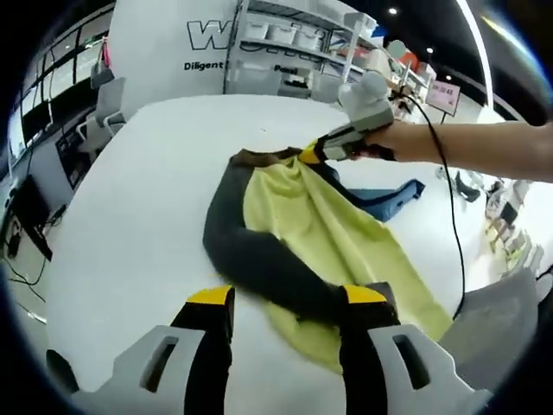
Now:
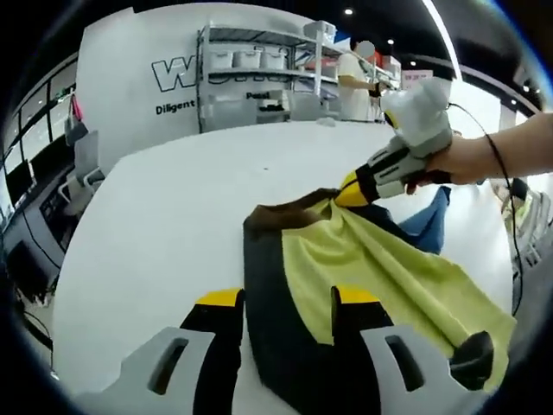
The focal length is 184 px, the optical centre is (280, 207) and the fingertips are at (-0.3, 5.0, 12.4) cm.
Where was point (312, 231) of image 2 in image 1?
[272, 170]
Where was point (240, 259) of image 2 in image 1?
[218, 182]
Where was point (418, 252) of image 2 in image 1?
[351, 207]
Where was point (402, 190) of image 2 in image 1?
[345, 156]
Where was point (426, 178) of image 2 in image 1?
[370, 151]
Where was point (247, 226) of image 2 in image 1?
[231, 161]
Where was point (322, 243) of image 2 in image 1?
[275, 178]
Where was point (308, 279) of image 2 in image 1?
[258, 200]
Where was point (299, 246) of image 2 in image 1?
[260, 178]
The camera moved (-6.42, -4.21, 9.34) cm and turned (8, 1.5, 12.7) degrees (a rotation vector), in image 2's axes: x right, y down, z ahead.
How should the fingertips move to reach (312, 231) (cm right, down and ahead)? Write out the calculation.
Same point in image 1: (272, 170)
Lens distortion: small
Corrected for the turn = (272, 170) rotated by (-8, -1.5, -12.7) degrees = (262, 199)
Disparity in x = 262 - 312 = -50 px
Pixels from centre = 262 - 280 = -18 px
Depth = (focal length × move right - pixels from centre × move ahead) / disparity = (184 × (-6.42) - (-18) × 9.34) / (-50) = (-1181.28 - (-168.12)) / (-50) = -1013.16 / (-50) = 20.3 cm
Right of the camera = (x - centre x) × depth / focal length = (312 - 280) × 20.3 / 184 = 3.5 cm
Down from the camera = (y - centre y) × depth / focal length = (231 - 207) × 20.3 / 184 = 2.6 cm
Offset = (right, down, depth) - fingertips = (3.5, 2.6, 20.3) - (-0.3, 5.0, 12.4) = (3.8, -2.4, 7.9) cm
Would closing now pinch that exact spot? no
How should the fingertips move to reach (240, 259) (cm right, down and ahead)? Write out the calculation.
Same point in image 1: (218, 182)
Lens distortion: too large to triangulate
Depth by eye ≈ 19.4 cm
Right of the camera ≈ -4.5 cm
Down from the camera ≈ 5.8 cm
Offset = (right, down, depth) - fingertips = (-4.5, 5.8, 19.4) - (-0.3, 5.0, 12.4) = (-4.2, 0.8, 7.0) cm
Would closing now pinch that exact spot? no
